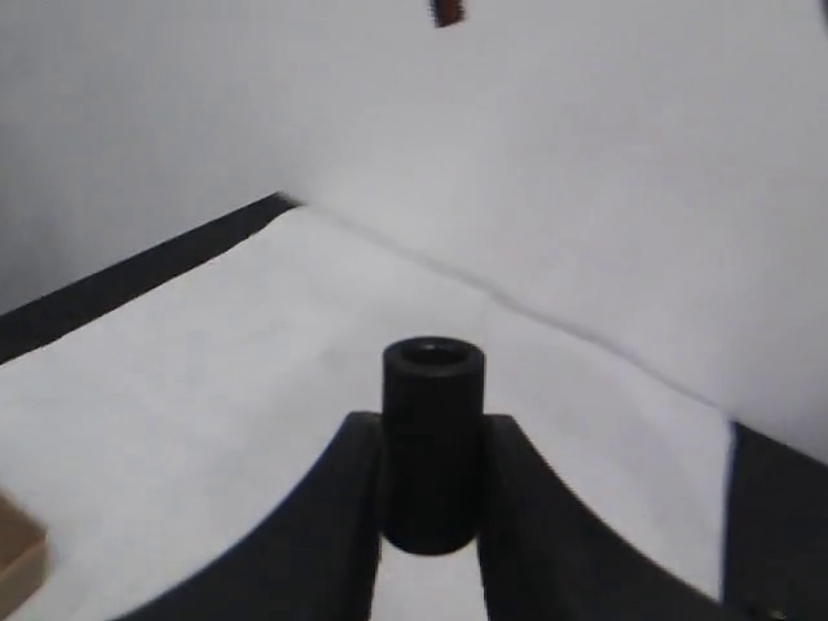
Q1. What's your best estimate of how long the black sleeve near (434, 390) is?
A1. Estimated 0.035 m.

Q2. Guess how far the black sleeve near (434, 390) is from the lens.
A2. Its depth is about 0.099 m.

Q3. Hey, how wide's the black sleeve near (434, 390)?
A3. 0.017 m

